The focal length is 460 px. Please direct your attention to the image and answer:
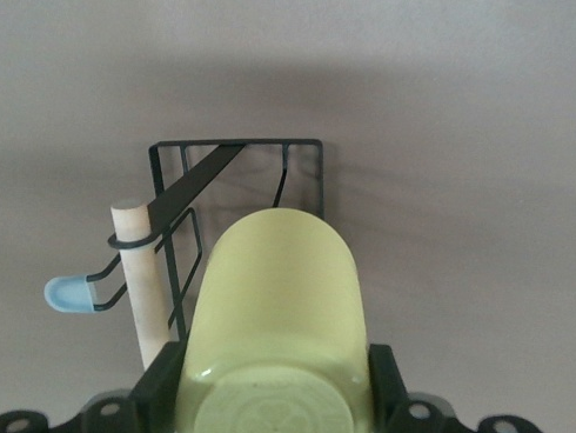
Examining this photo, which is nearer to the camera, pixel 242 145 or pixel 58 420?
pixel 242 145

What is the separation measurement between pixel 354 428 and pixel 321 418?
0.036ft

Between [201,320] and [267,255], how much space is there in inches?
1.49

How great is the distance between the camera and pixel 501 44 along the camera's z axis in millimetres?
292

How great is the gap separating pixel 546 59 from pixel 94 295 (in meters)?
0.31

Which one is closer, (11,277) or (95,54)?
(95,54)

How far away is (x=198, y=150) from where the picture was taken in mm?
353

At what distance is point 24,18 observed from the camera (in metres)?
0.34

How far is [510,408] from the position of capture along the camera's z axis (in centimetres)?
39.9

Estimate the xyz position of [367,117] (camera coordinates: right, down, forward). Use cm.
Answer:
(5.8, -7.2, 32.4)

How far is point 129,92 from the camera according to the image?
344mm

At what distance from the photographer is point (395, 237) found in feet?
1.17

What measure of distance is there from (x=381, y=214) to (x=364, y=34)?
13.3 cm

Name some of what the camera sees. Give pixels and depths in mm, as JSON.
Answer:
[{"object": "holder", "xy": [198, 178], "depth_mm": 261}, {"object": "yellow cup", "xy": [273, 315], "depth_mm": 147}, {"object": "grey-tipped peg", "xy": [71, 293], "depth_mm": 229}]

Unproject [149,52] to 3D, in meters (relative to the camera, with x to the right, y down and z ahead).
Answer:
(-0.100, -0.119, 0.330)

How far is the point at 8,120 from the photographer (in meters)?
0.37

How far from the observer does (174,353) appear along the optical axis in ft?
0.49

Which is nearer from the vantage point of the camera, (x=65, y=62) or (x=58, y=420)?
(x=65, y=62)
